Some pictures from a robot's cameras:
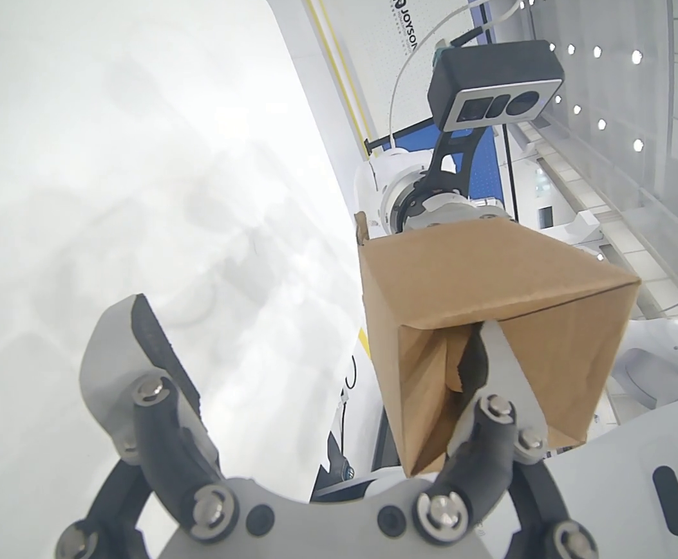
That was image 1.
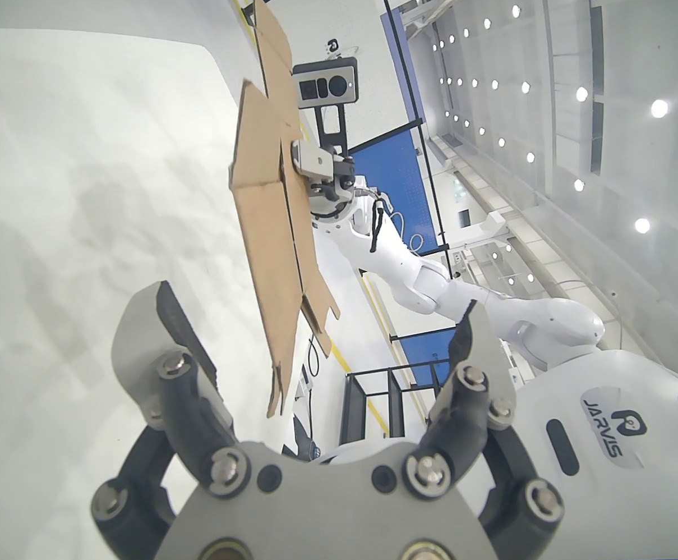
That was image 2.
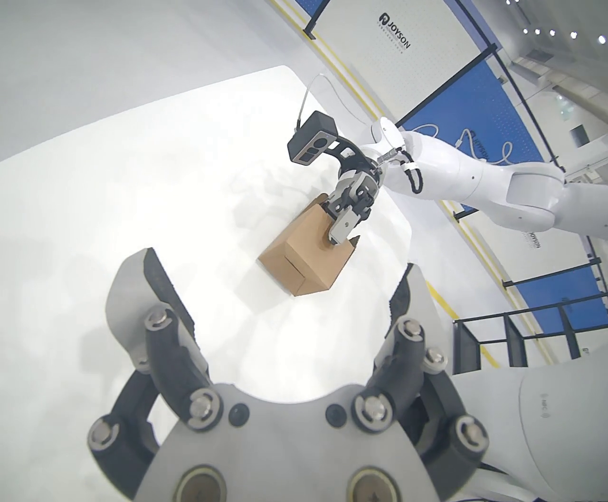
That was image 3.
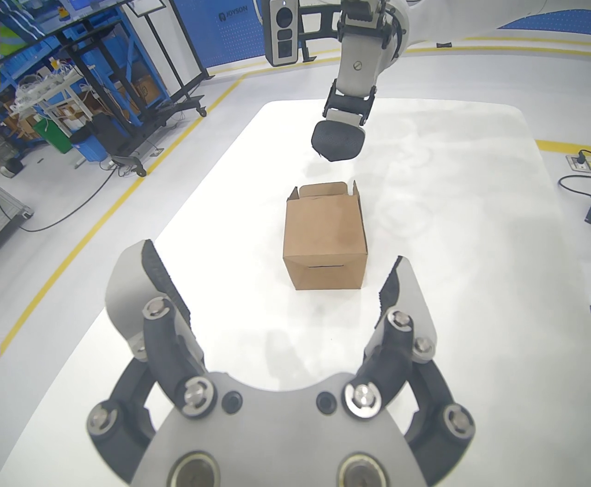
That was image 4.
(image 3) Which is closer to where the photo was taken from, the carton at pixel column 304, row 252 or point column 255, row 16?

the carton at pixel column 304, row 252

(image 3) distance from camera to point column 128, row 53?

about 1019 mm

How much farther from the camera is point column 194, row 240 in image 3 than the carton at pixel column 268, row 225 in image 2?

148 mm

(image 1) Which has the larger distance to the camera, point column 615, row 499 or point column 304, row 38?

point column 304, row 38

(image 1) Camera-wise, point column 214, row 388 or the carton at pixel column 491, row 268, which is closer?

the carton at pixel column 491, row 268

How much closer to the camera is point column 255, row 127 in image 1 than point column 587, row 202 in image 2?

3654 mm

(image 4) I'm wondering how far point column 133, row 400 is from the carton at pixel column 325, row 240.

about 189 mm

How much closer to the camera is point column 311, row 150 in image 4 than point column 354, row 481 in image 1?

250 mm

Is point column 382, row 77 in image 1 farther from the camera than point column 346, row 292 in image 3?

yes

